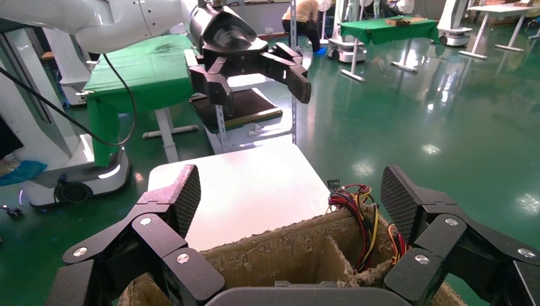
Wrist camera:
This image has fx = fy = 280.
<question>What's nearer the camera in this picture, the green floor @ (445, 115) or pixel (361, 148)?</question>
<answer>pixel (361, 148)</answer>
